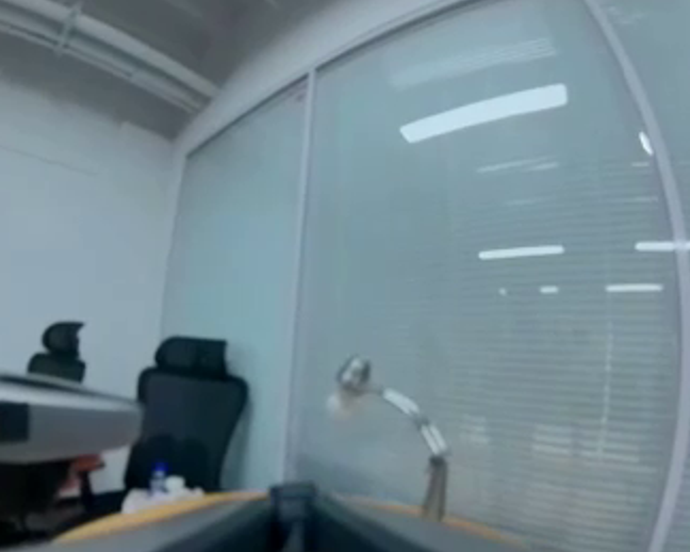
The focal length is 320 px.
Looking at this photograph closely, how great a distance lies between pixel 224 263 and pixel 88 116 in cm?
152.8

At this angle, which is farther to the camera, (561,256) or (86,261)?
(86,261)

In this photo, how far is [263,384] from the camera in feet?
3.784

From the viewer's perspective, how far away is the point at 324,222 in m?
1.144

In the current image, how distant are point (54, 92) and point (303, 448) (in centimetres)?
256.5

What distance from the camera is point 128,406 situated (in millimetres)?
122

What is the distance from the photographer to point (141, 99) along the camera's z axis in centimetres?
202.7

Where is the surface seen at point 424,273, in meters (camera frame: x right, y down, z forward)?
(0.219, -0.009, 0.891)

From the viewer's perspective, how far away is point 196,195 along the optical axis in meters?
1.787

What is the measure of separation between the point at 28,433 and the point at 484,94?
3.813ft

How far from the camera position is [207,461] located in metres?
0.976

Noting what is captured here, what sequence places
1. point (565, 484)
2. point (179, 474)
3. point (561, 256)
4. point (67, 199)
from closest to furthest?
point (565, 484)
point (561, 256)
point (179, 474)
point (67, 199)

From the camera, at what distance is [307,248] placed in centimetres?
116.1

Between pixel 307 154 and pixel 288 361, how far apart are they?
0.803 m

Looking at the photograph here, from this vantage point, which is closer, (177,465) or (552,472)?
(552,472)

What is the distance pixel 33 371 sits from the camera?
1070 millimetres

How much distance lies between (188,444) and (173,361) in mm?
358

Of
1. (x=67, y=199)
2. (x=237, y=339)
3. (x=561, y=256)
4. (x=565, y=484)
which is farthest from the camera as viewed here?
(x=67, y=199)

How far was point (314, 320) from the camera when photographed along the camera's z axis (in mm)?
1067

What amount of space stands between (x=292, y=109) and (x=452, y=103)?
767 mm

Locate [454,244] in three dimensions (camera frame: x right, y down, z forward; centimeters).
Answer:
(29.1, -8.9, 86.3)

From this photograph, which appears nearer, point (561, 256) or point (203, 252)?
point (561, 256)

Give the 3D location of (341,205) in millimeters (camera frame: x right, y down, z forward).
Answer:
(-8, -241, 1117)
